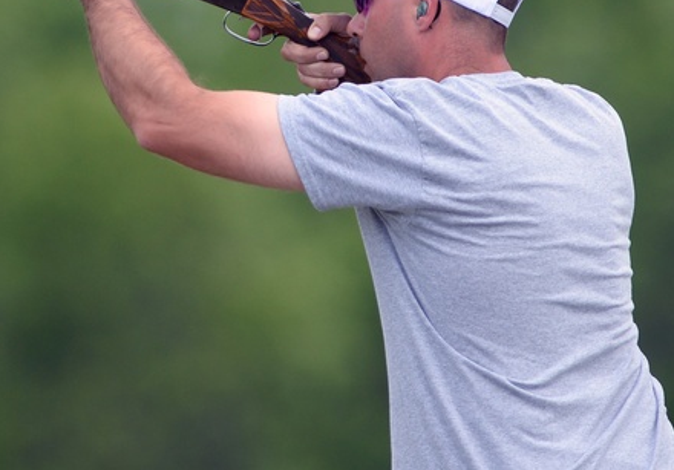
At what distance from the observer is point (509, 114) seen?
26.0ft

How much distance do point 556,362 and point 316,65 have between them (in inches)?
75.4

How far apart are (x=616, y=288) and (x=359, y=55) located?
1496mm

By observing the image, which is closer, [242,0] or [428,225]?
[428,225]

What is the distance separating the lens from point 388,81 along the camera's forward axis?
26.5ft

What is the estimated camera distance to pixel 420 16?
27.5 ft

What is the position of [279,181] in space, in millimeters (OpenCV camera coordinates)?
(-121, -113, 7804)

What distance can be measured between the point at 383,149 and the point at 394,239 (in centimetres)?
33

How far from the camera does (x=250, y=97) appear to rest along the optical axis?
320 inches

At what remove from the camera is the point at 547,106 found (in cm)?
810

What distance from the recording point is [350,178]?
7.79 metres

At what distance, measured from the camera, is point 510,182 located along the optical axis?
307 inches

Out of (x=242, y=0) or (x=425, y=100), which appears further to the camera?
(x=242, y=0)

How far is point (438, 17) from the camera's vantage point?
27.4 feet

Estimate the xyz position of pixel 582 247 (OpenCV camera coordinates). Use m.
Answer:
(0.52, 0.03, 7.92)

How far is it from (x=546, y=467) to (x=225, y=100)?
1.10m

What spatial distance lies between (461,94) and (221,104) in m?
0.52

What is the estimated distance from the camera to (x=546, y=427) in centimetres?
769

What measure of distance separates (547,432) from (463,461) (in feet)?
0.60

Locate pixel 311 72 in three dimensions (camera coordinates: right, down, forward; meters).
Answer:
(-0.06, -0.42, 9.51)
